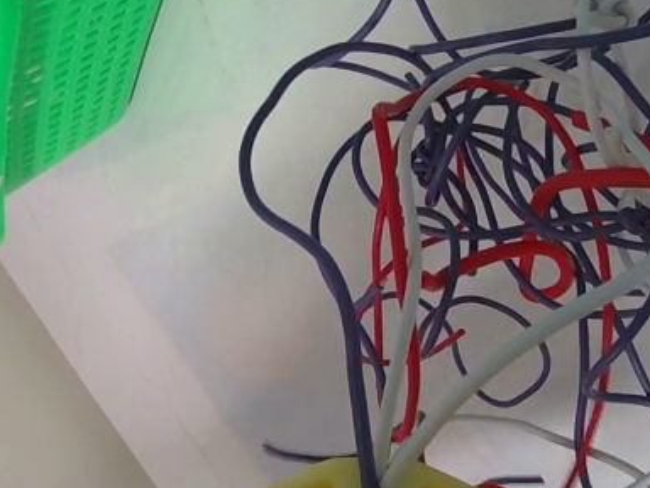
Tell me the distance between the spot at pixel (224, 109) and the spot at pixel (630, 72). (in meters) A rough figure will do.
~0.18 m

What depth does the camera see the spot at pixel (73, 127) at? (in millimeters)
~311 mm

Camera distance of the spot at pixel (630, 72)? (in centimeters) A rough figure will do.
~16 cm

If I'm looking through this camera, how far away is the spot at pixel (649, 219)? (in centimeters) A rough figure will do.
~13 cm

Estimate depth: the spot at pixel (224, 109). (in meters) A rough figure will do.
~0.30 m

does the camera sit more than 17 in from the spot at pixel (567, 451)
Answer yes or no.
No

